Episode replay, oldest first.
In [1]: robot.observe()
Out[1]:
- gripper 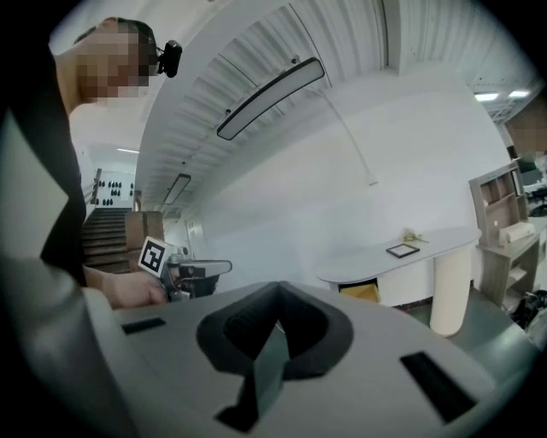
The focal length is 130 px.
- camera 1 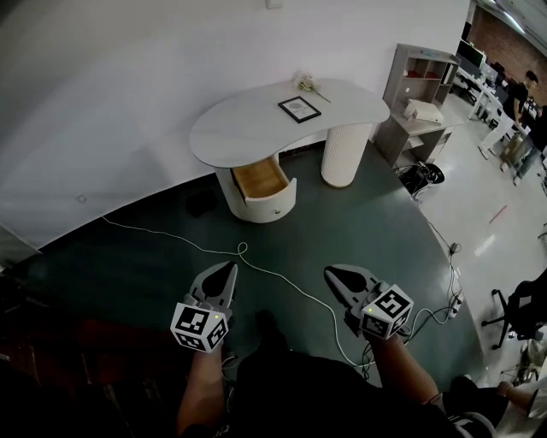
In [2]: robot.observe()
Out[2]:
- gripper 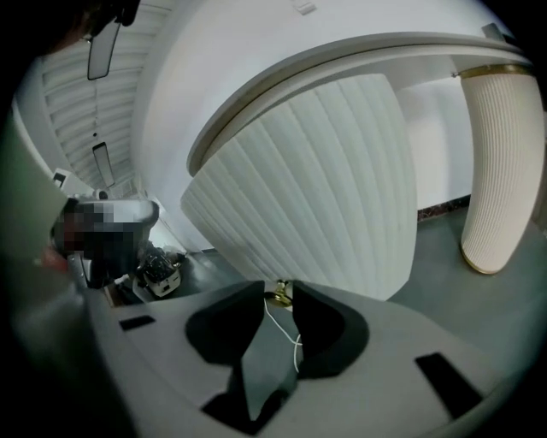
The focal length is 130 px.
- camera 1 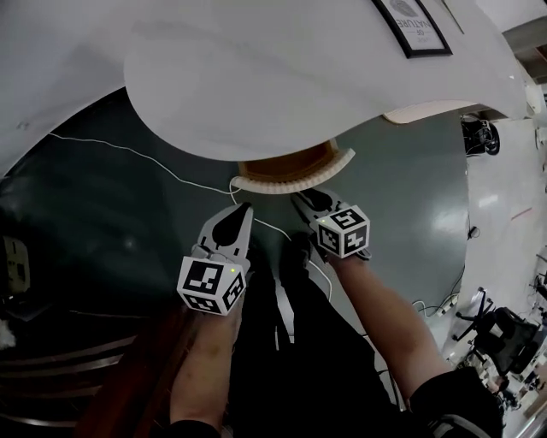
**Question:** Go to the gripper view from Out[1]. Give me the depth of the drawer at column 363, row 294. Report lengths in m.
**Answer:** The drawer at column 363, row 294 is at a depth of 0.66 m.

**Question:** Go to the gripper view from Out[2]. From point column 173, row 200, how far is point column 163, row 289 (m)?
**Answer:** distance from point column 173, row 200 to point column 163, row 289 is roughly 1.37 m

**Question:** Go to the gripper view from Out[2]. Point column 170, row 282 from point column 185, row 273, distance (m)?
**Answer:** Point column 185, row 273 lies at a distance from point column 170, row 282 of about 0.31 m.

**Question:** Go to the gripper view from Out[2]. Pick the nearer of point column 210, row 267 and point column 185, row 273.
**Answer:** Weighing point column 210, row 267 against point column 185, row 273 for camera distance, the nearer is point column 210, row 267.

